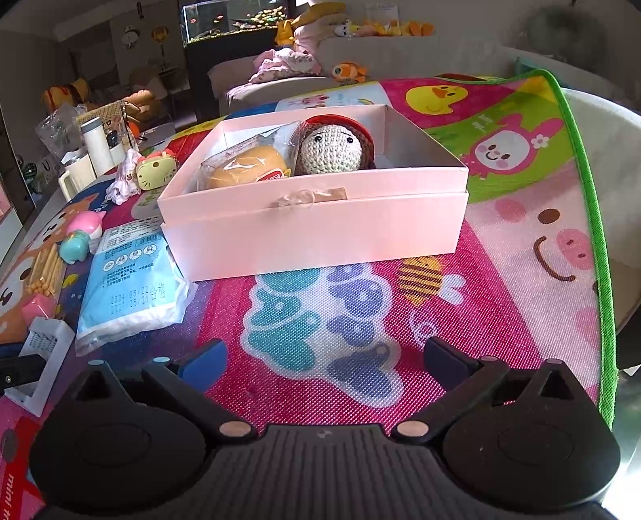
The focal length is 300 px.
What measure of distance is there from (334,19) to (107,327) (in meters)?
2.129

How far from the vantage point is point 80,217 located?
245mm

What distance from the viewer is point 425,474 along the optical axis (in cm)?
4.0

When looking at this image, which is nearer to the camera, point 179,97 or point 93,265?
point 93,265

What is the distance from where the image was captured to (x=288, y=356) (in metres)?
0.153

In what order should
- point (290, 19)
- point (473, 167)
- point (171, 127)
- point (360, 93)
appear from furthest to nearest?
point (290, 19)
point (171, 127)
point (360, 93)
point (473, 167)

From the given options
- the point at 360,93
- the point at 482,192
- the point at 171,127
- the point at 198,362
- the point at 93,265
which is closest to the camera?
the point at 198,362

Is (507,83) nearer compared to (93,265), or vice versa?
(93,265)

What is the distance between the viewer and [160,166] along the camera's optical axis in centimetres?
33.1

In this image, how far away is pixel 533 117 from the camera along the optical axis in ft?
0.848

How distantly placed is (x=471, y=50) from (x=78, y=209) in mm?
1257

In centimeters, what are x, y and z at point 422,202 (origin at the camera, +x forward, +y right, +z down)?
(17.5, 6.2, -3.5)

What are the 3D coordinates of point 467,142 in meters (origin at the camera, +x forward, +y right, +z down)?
(0.325, 0.184, -0.149)

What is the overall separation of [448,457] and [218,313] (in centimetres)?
16.3

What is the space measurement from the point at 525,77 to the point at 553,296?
0.367 m

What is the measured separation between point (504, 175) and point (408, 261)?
6.51 inches

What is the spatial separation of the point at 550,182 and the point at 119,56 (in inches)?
229.95

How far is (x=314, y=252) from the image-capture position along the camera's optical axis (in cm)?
19.5

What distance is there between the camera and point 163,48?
356.3cm

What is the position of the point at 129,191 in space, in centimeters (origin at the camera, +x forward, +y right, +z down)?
(32.9, -24.8, -9.2)

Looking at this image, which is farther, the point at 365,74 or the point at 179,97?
the point at 179,97

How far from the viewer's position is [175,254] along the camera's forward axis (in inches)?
7.28

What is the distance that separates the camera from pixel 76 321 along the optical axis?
7.01 inches
